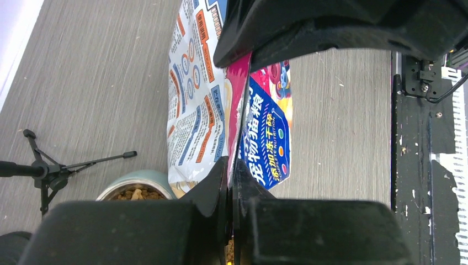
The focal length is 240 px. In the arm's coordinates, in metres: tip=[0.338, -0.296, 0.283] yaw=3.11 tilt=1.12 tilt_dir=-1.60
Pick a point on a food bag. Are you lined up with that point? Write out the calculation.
Food bag: at (210, 110)
Spot straight below the gripper: (232, 182)
Offset right in the picture ≈ -0.018 m
Offset up in the picture ≈ 0.053 m
Picture right, in the arm's axes = (cos(yaw), sin(yaw)) = (cos(3.11), sin(3.11)) = (-1.000, 0.032)
Picture up, in the arm's axes = (-sin(yaw), cos(yaw)) = (-0.032, -1.000)
Move = offset right · picture right + offset up · picture up = -0.018 · (-1.000, 0.032) + 0.053 · (-0.032, -1.000) = (0.016, -0.054) m
New position = tip + move = (0.338, -0.296) + (0.016, -0.054) = (0.354, -0.350) m
Length of the move = √(0.016² + (-0.054)²) = 0.056 m
Lined up (within 0.02 m)? 0.056 ≥ 0.02, so no
